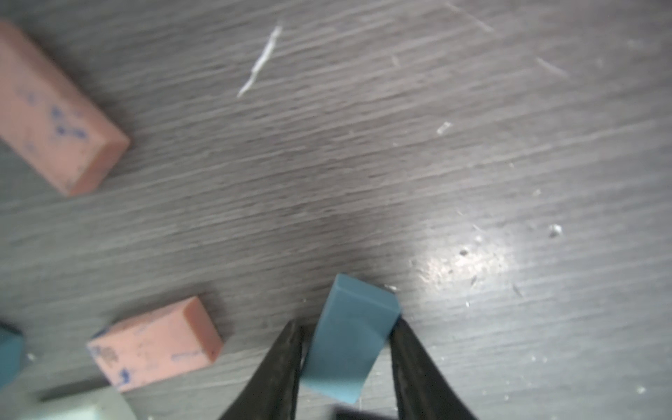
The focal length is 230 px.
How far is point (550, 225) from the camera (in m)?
0.081
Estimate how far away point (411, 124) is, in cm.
7.5
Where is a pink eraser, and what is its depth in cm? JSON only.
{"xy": [164, 343], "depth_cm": 8.7}
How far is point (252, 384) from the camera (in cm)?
6.3
